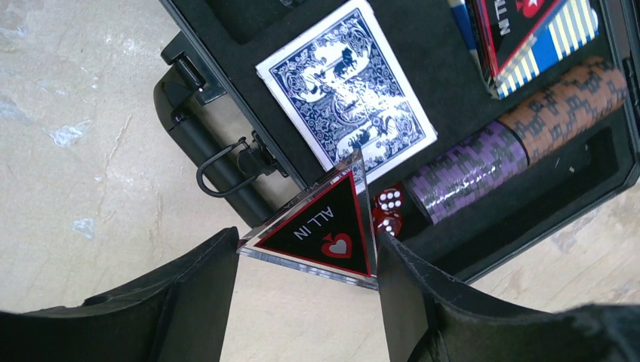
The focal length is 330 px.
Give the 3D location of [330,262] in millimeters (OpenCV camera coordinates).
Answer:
(3, 37, 148)

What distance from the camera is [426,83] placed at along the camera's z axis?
0.185 metres

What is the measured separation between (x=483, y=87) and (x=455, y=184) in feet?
0.197

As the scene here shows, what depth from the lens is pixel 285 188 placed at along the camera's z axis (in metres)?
0.254

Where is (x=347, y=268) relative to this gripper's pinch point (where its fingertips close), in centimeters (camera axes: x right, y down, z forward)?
(1.8, 1.5, 0.1)

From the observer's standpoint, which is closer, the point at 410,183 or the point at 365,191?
the point at 365,191

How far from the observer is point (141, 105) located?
0.718 feet

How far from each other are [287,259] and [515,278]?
0.276 metres

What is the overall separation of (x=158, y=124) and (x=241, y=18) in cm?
10.1

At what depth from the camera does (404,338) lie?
9.6 centimetres

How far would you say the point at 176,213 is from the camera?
9.80 inches

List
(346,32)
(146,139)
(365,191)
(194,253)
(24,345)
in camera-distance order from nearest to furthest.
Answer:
(24,345) → (194,253) → (365,191) → (346,32) → (146,139)

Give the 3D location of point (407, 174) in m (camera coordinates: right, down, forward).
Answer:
(0.052, -0.005, 0.204)

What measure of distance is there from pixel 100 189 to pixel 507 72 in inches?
10.92

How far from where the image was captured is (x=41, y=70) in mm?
204

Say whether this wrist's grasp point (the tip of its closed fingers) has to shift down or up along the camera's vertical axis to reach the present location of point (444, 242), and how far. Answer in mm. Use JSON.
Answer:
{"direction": "down", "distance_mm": 22}

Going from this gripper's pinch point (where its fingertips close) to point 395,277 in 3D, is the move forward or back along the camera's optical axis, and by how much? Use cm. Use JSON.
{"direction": "back", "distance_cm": 4.0}

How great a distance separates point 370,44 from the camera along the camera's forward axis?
6.65 inches

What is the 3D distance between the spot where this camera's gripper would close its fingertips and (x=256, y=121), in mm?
75

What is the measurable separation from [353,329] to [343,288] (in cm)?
5.2

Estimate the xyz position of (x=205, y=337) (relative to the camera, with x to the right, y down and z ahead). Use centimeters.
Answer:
(-3.7, 4.9, 10.1)

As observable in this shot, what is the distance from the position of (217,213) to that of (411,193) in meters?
0.147

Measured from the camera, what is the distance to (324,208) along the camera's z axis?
0.138 m

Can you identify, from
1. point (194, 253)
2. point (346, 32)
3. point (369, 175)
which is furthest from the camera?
point (369, 175)

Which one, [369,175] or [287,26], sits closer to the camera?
[287,26]

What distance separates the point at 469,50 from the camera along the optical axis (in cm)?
18.2

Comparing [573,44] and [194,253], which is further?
[573,44]
